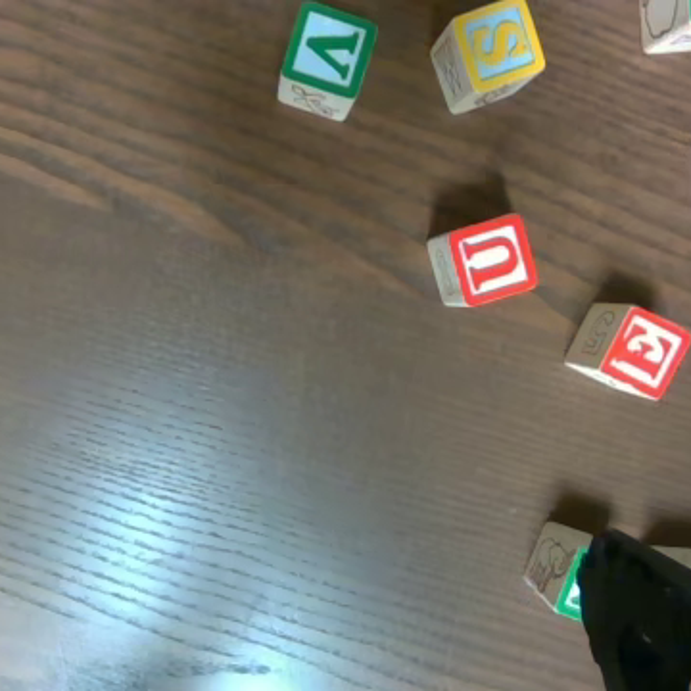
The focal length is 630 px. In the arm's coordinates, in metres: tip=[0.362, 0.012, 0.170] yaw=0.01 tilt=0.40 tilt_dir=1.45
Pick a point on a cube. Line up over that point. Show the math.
Cube: at (333, 35)
Where the gripper would land: (251, 401)
Offset right in the picture ≈ 0.029 m
Offset up in the picture ≈ 0.142 m
Picture right, in the arm's axes = (cos(yaw), sin(yaw)) = (cos(0.01), sin(0.01)) = (1.000, 0.010)
Picture up, in the arm's axes = (-sin(yaw), cos(yaw)) = (-0.010, 1.000)
Move = offset right × picture right + offset up × picture up = 0.029 × (1.000, 0.010) + 0.142 × (-0.010, 1.000) = (0.028, 0.142) m
New position = tip + move = (0.362, 0.012) + (0.028, 0.142) = (0.390, 0.154) m
Distance to move = √(0.028² + 0.142²) = 0.145 m
Lined up to begin with (within 0.02 m)? 0.145 ≥ 0.02, so no
